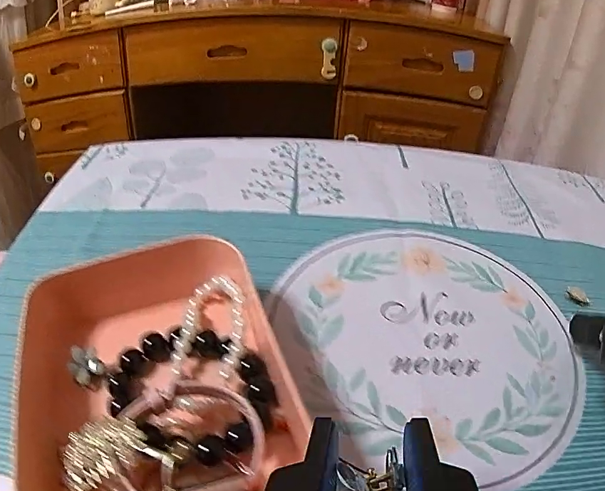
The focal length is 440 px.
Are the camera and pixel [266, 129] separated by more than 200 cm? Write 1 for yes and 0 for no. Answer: 0
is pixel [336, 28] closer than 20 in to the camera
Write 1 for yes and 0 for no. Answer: 0
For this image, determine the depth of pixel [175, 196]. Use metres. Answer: Looks like 0.367 m.
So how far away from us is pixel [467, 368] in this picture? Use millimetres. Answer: Pixel [467, 368] sits about 231 mm away.
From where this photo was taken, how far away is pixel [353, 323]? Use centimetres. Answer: About 25.8 cm.
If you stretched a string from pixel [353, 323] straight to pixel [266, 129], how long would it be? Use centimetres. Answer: About 82.5 cm.
